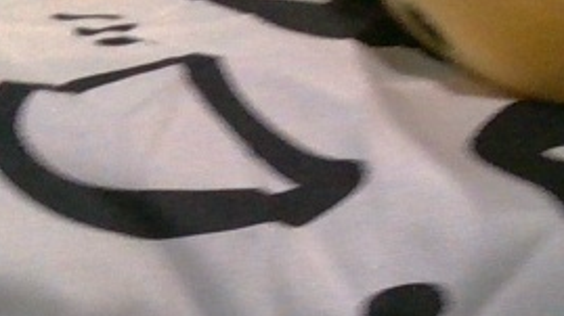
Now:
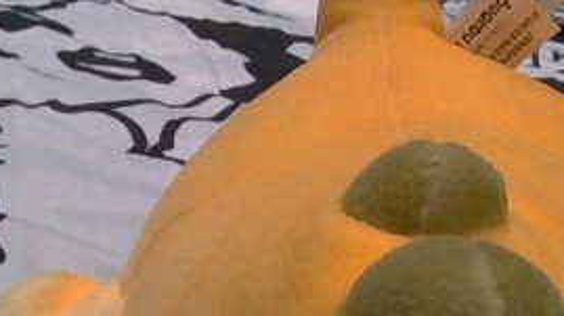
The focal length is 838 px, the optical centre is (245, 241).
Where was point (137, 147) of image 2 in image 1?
out of view
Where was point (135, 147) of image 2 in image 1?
out of view
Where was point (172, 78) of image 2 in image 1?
out of view
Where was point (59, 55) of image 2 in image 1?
out of view
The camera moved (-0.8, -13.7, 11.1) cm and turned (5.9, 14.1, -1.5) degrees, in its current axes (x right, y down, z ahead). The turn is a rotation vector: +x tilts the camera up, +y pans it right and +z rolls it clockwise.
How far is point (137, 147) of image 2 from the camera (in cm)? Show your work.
Match in image 1: out of view, so can't triangulate
Depth by eye ≈ 46.2 cm
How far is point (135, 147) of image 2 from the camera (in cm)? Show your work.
Match in image 1: out of view, so can't triangulate
Depth by eye ≈ 46.1 cm
